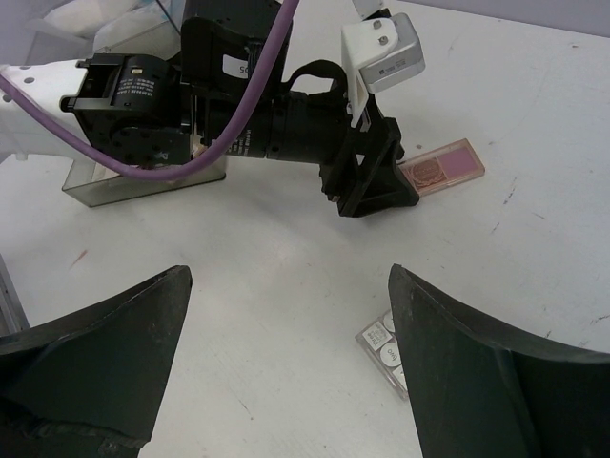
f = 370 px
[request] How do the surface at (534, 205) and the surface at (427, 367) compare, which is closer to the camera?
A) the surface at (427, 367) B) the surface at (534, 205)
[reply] A
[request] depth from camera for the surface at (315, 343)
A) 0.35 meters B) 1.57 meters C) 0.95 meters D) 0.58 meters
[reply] A
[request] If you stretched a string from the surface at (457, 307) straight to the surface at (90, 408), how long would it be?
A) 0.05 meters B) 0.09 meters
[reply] B
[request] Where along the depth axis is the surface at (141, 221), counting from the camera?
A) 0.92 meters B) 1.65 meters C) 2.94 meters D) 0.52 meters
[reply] D
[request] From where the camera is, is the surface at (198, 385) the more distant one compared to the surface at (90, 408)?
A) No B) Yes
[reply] B
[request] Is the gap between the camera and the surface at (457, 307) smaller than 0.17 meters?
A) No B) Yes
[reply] B
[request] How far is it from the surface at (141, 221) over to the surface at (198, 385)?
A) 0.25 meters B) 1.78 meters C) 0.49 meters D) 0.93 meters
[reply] A
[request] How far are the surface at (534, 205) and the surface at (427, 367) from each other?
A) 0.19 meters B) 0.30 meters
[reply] B
